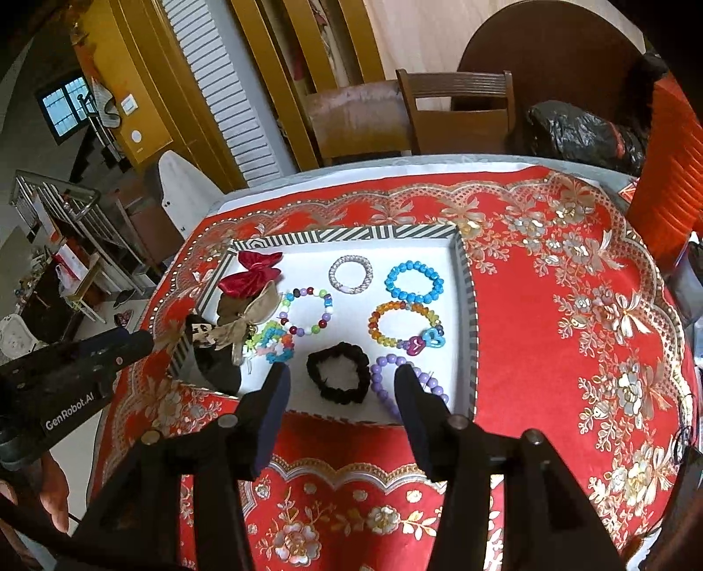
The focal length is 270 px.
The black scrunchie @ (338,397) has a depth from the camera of 23.1 cm.
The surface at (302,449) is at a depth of 21.6 cm.
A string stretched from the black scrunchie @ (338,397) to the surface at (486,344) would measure 15.0 cm.
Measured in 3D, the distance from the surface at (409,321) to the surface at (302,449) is 16.2 cm.
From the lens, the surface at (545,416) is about 17.0 cm away.
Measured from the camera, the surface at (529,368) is 20.1 cm away.
